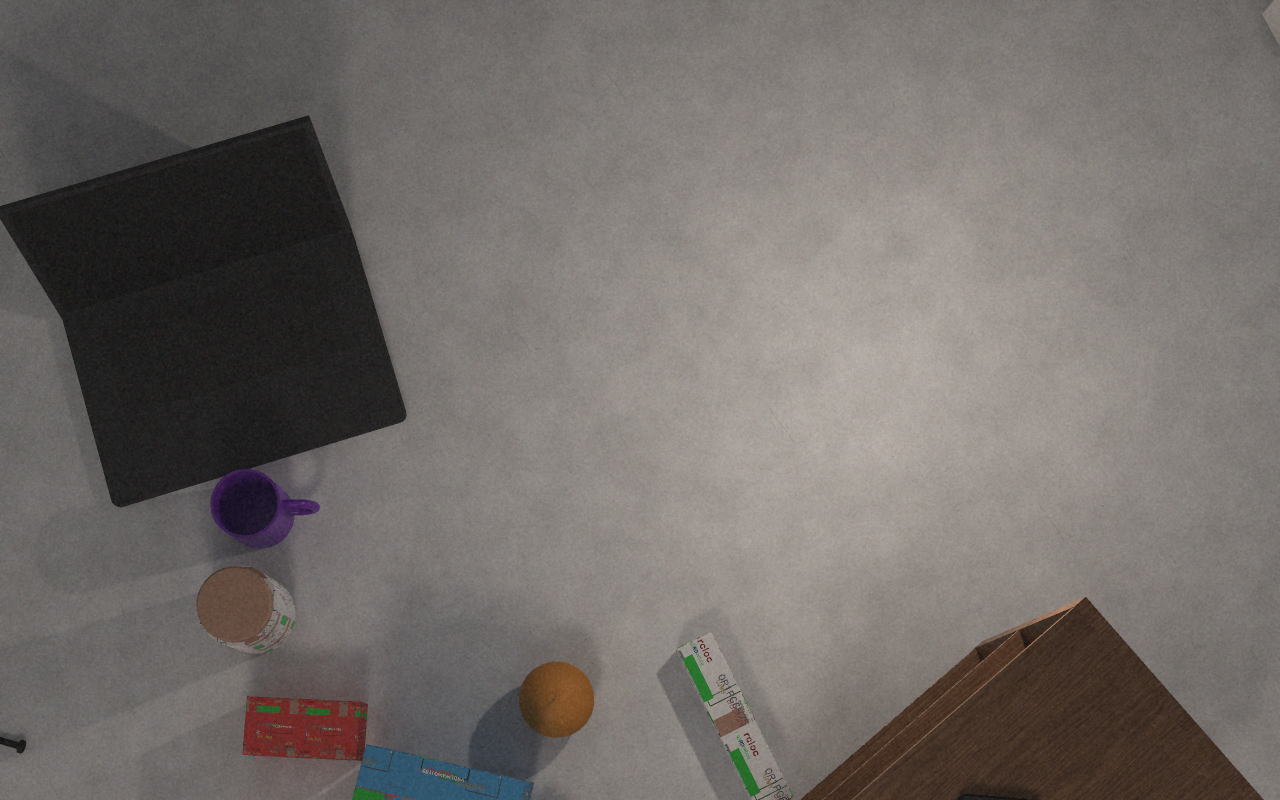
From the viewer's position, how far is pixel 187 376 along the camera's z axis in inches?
98.23

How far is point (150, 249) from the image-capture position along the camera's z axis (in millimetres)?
2448

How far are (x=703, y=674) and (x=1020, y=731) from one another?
585 mm

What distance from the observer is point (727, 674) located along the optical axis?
2412 mm

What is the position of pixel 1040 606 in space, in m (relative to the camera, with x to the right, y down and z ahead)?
(0.457, 0.236, 2.467)

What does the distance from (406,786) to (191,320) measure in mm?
634

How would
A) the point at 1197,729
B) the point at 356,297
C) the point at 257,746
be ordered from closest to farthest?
the point at 1197,729 → the point at 257,746 → the point at 356,297

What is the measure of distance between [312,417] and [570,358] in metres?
0.305

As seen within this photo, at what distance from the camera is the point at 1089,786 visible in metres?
1.881

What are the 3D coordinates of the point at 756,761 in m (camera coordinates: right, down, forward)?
(0.129, 0.401, 2.395)

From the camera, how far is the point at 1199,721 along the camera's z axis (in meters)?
2.445

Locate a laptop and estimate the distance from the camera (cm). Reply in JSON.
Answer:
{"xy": [212, 309], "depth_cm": 251.1}

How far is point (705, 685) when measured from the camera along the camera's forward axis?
2.410 metres

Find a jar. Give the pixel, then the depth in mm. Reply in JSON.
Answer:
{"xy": [245, 609], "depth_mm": 2307}

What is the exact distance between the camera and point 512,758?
2.432m

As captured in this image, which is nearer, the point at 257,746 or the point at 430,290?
the point at 257,746

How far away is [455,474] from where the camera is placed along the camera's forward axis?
249.0 cm

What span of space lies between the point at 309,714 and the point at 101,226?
1.922ft

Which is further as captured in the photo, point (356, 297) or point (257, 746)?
point (356, 297)
